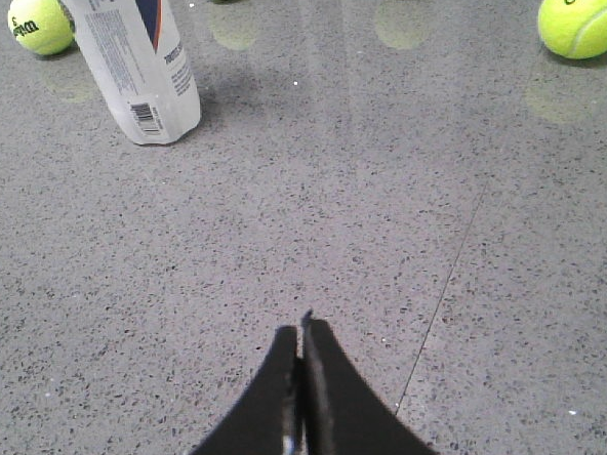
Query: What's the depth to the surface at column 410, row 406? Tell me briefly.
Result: Looks like 249 mm.
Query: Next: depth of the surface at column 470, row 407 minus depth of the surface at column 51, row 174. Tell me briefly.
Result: -171 mm, approximately.
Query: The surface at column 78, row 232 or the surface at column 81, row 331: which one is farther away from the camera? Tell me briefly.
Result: The surface at column 78, row 232, by depth.
